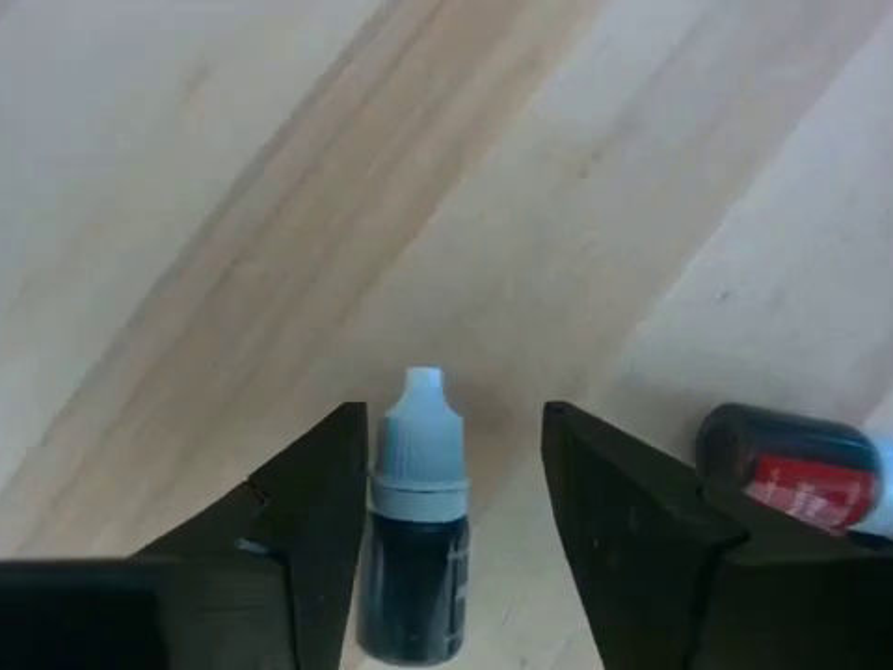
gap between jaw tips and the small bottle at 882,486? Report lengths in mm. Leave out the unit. 69
